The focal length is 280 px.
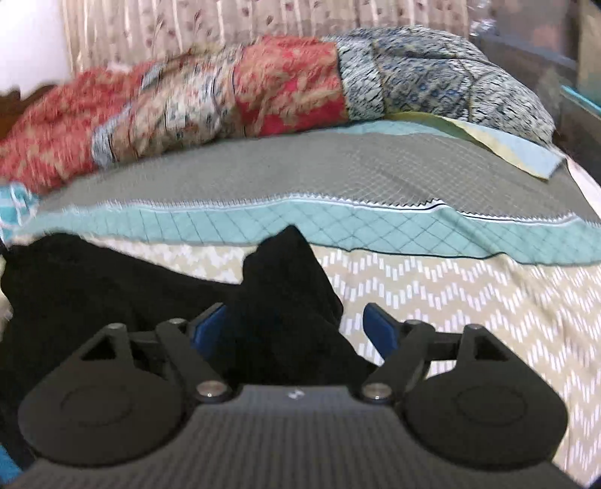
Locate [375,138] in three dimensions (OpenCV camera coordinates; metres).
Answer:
(0.140, -0.187, 0.466)

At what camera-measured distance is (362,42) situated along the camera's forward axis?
0.48 metres

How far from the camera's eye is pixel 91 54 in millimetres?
945

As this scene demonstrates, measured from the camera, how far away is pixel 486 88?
416 millimetres

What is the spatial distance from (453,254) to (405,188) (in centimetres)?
12.8

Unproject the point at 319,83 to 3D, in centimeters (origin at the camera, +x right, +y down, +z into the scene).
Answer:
(4.5, -32.5, 50.8)

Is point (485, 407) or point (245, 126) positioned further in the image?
point (245, 126)

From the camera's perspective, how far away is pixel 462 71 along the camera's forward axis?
433mm

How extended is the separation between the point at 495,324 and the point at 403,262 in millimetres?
112

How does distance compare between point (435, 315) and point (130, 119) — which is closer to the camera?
point (435, 315)

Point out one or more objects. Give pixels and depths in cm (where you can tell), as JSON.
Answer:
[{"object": "black pants", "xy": [112, 286]}, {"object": "bed", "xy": [469, 301], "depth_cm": 21.5}]

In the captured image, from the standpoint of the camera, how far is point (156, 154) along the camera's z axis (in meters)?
0.64

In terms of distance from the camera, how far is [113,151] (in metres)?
0.64

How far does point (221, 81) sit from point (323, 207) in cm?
43.5

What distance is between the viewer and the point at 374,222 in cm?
31.6

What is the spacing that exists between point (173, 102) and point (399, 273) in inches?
25.29

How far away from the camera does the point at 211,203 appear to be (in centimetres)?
41.9

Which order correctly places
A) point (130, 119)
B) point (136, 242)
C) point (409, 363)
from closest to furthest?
point (409, 363) < point (136, 242) < point (130, 119)
